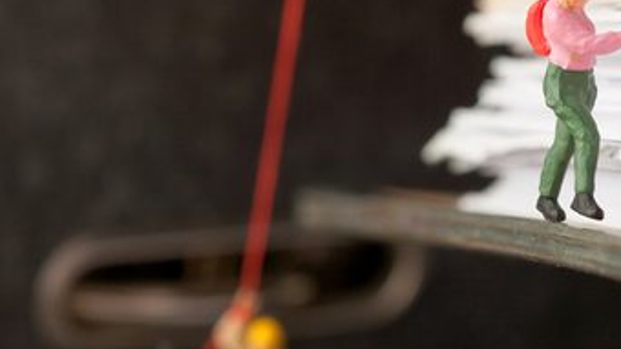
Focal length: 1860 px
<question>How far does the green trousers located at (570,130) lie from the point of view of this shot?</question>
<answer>It's roughly 5.0 inches from the lens.</answer>
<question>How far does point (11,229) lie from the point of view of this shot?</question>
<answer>It's roughly 6.9 inches from the lens.</answer>
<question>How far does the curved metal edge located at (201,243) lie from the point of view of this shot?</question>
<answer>It's roughly 7.4 inches from the lens.</answer>
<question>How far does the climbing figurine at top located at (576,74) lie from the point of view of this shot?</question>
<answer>It's roughly 4.9 inches from the lens.</answer>
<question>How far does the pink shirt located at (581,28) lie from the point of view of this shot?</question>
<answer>It's roughly 4.9 inches from the lens.</answer>
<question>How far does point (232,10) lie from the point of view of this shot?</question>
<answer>It's roughly 7.3 inches from the lens.</answer>
